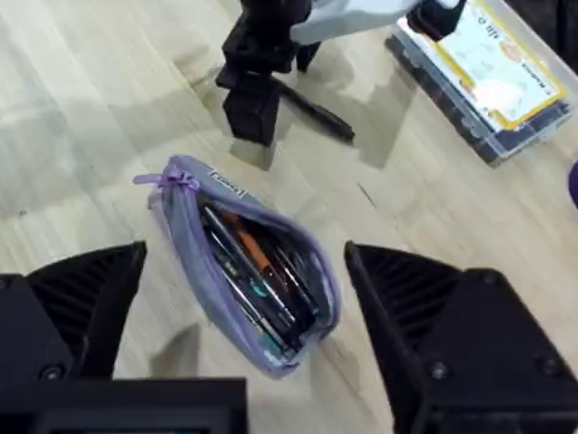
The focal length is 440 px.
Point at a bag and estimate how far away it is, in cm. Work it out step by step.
Position in the image: (248, 274)
Edges: (179, 154), (307, 346)
Span in the image = √((307 - 179)² + (346 - 154)²) = 231 px
True span ≈ 20.9 cm
Depth = focal length × true span / span in the image = 440 × 20.9 / 231 = 39.8 cm
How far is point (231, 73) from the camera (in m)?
0.398
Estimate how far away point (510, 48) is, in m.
0.500
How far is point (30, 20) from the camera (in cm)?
52.1
